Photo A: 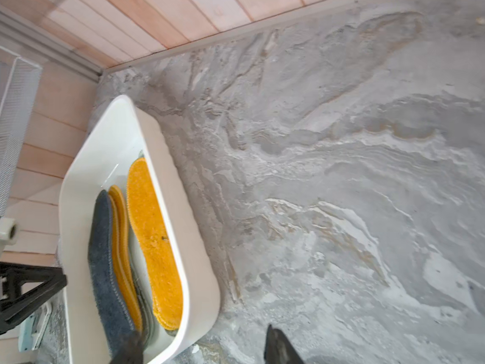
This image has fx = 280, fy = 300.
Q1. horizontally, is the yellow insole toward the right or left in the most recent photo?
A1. Left.

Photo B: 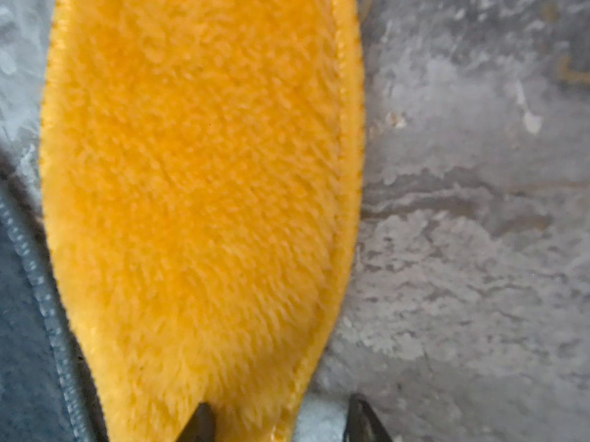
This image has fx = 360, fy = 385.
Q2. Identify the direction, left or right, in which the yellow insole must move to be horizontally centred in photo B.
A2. Right.

